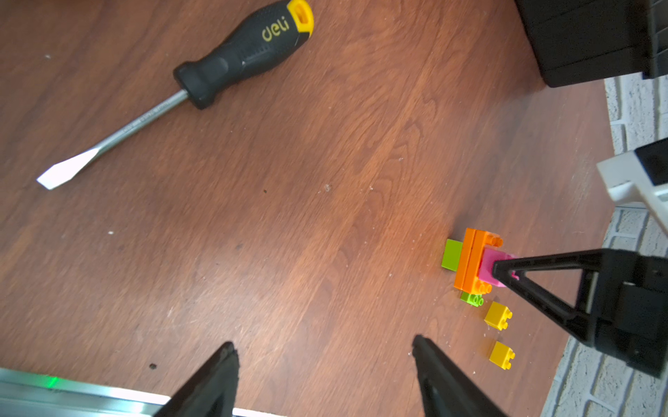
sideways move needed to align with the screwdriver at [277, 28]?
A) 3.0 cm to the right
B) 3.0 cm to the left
B)
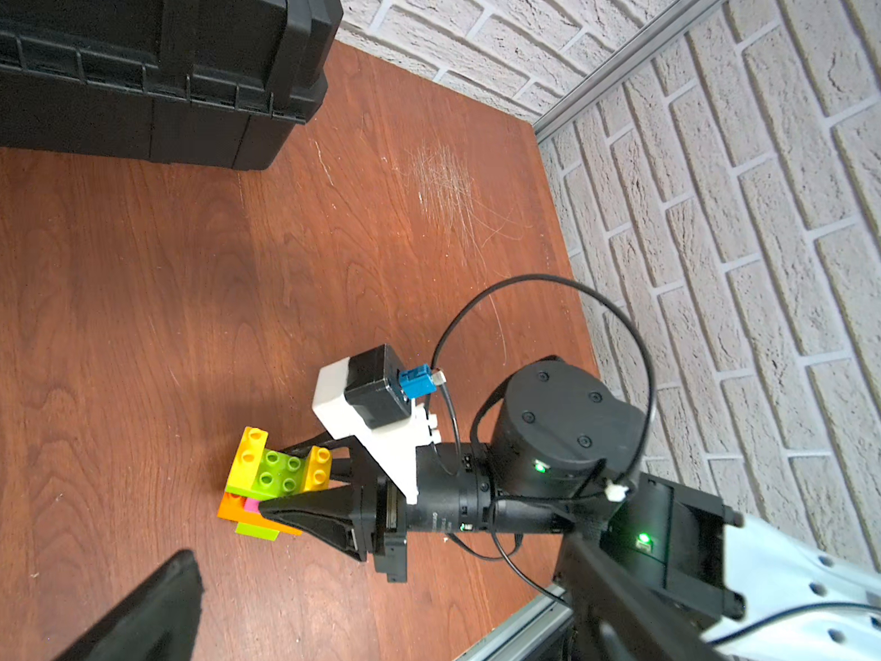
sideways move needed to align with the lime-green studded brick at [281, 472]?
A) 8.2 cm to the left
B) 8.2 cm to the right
A)
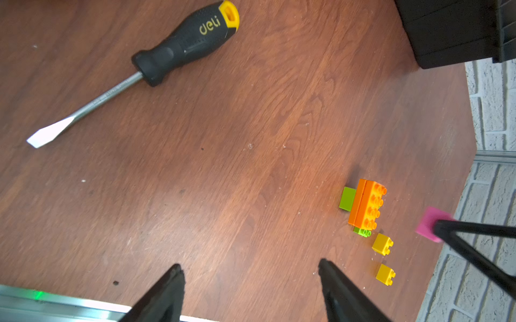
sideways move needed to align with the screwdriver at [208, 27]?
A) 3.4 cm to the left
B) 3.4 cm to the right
A)
